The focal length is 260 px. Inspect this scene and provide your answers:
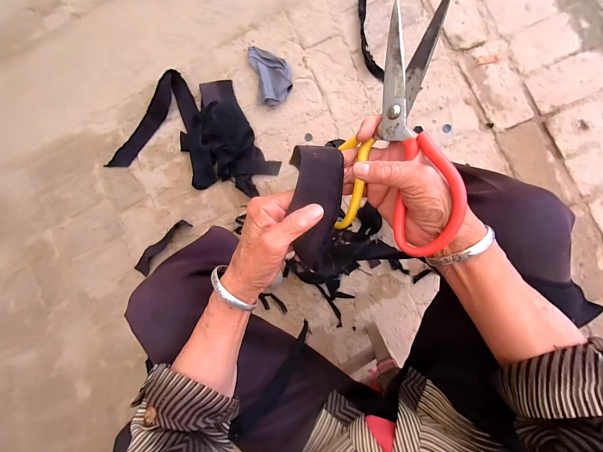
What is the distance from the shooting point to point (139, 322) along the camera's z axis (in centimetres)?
31.3

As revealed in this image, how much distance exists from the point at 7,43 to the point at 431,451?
1.523 m

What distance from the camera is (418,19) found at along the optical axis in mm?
728

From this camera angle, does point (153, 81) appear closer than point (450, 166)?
No

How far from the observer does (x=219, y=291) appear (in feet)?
0.868

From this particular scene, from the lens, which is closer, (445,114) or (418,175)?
(418,175)

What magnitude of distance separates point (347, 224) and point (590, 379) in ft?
0.754

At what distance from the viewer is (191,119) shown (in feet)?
2.600

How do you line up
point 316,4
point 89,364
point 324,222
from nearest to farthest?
point 324,222
point 316,4
point 89,364

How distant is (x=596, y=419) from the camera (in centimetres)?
19.9

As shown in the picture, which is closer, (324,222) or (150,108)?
(324,222)

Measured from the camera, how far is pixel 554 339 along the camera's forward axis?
0.226m

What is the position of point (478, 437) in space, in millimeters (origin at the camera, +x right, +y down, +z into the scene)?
(208, 250, 308)

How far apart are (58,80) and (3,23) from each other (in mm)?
208

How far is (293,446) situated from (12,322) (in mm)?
1131

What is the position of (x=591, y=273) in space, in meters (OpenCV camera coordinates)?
(0.731, 0.119, 0.661)

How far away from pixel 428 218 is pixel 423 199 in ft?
0.060

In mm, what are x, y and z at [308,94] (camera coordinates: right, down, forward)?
(21, -379, 753)

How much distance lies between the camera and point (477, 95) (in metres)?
0.696

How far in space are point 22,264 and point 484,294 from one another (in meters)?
1.288

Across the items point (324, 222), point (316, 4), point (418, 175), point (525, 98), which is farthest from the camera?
point (316, 4)

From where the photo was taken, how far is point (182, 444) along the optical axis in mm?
253

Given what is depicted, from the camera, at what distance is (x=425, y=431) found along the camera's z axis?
29.5 cm
